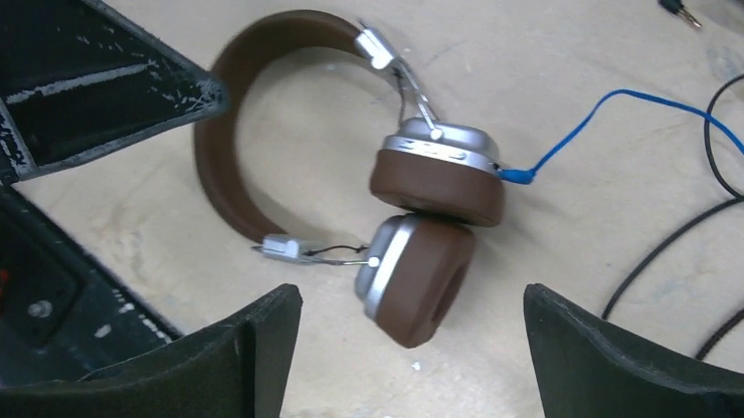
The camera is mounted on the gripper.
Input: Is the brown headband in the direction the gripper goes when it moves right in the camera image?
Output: no
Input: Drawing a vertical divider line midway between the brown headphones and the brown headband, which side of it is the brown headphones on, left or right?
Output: right
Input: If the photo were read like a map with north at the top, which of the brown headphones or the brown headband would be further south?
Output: the brown headphones
